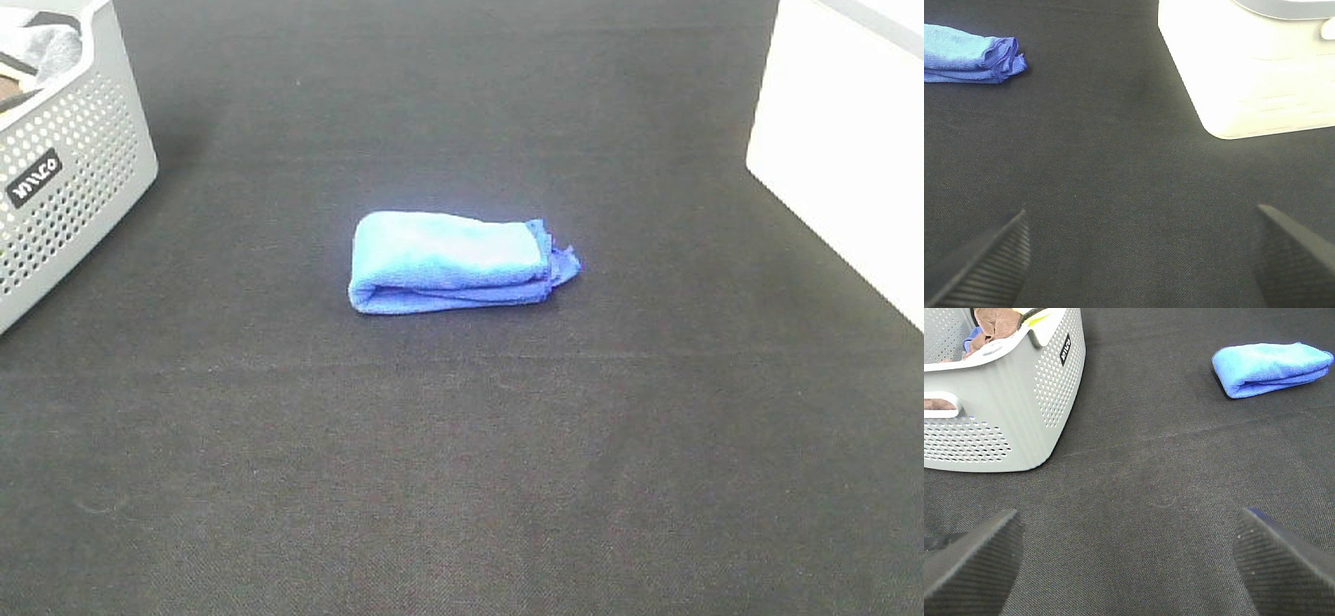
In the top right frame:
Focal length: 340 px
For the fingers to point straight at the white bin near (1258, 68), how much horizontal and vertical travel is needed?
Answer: 124 mm right, 23 mm up
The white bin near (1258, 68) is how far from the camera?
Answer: 335 mm
